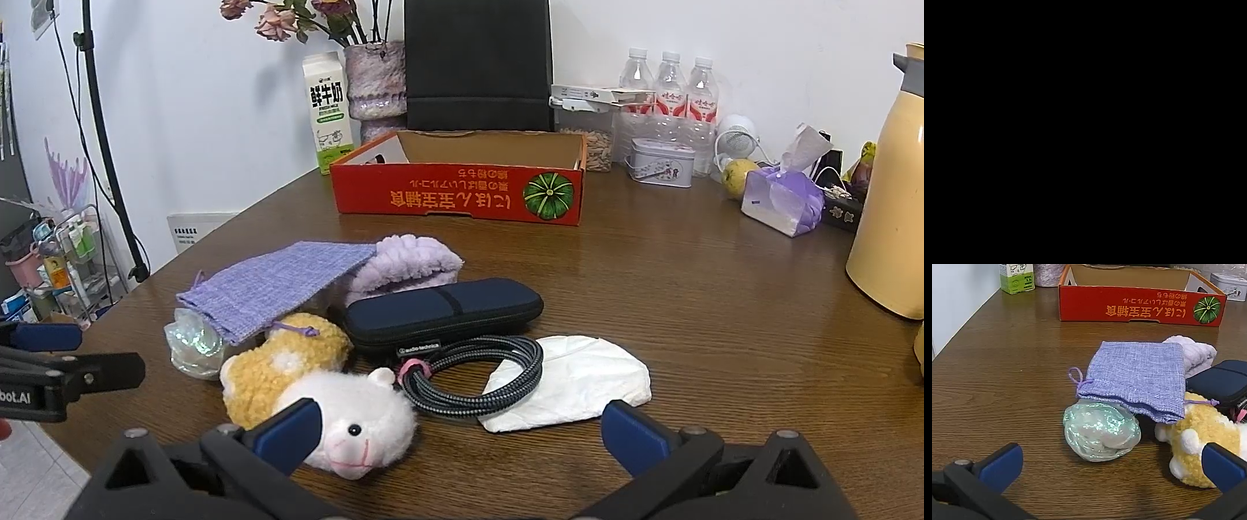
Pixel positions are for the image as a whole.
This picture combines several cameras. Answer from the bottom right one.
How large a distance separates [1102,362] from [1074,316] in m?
0.259

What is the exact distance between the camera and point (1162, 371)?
0.273m

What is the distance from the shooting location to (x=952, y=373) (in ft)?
1.226

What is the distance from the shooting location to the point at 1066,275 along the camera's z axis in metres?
0.557

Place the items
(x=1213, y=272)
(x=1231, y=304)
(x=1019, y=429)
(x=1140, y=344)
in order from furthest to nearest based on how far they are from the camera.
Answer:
(x=1213, y=272)
(x=1231, y=304)
(x=1140, y=344)
(x=1019, y=429)

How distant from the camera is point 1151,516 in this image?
206mm

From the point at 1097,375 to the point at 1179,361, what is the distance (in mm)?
98

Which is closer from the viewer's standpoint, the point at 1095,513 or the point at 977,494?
the point at 977,494

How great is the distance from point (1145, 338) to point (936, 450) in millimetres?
360

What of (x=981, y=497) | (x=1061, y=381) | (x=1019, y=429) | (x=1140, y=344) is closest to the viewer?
(x=981, y=497)

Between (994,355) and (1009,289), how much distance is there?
1.069 ft

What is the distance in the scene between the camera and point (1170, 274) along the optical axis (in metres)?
0.657

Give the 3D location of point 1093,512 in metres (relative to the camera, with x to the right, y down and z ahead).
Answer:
(0.002, 0.096, 0.210)

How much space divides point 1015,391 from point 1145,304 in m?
0.292

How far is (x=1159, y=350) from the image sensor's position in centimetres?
31.1

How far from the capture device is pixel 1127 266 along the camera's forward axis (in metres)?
0.653

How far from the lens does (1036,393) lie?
1.109 ft

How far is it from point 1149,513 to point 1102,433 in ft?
0.252

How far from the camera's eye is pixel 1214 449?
12.1cm

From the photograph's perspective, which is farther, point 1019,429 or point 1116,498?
point 1019,429

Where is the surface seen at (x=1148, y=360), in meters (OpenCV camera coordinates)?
(0.063, -0.034, 0.293)

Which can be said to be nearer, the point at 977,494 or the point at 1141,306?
the point at 977,494

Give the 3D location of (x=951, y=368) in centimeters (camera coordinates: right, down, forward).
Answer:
(-20.8, -3.3, 38.5)
